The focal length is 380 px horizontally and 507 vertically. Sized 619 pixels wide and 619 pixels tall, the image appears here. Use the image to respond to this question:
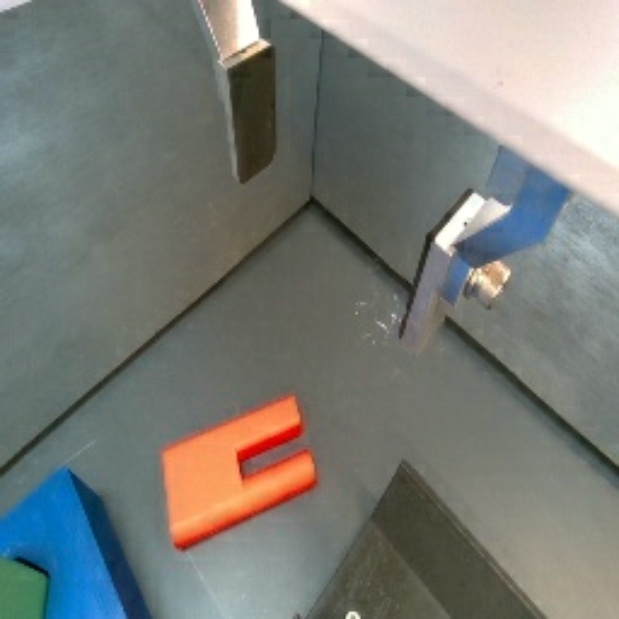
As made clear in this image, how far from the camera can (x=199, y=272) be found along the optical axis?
1.139 feet

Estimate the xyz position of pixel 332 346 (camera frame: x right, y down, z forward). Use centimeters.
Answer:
(2.7, 2.3, 33.3)

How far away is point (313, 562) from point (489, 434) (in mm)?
156

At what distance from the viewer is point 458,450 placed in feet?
0.950

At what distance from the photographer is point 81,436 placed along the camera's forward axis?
0.969 ft

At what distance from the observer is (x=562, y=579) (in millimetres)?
250

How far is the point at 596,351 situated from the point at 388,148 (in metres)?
0.214

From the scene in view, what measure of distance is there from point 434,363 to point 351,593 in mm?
155

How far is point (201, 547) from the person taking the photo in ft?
0.850

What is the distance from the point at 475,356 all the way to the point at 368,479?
129 mm

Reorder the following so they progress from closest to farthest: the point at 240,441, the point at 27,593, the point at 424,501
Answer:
the point at 27,593 < the point at 424,501 < the point at 240,441

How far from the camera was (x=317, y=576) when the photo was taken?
9.88 inches

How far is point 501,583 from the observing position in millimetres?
218

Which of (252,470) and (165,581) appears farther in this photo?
(252,470)

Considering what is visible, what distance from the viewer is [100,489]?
27.7 cm

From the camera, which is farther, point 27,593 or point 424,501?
point 424,501

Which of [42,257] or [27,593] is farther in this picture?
[42,257]

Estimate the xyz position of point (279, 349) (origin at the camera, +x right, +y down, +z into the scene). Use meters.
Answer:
(-0.020, 0.024, 0.332)

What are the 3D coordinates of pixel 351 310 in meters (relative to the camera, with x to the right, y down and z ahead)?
(0.046, -0.001, 0.350)

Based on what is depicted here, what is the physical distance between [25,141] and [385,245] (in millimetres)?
301

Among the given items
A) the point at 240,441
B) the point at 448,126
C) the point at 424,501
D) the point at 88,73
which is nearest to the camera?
the point at 424,501

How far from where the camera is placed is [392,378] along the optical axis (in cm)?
31.9

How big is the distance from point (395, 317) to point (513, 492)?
138 millimetres
